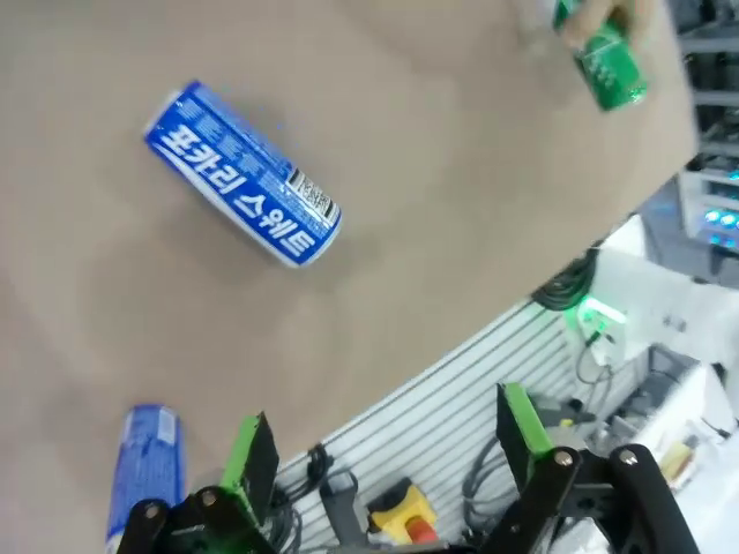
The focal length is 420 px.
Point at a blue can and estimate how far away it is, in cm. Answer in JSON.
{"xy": [199, 135], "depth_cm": 21.2}
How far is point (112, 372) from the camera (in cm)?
27.0
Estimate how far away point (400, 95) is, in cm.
30.0
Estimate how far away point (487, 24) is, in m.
0.311
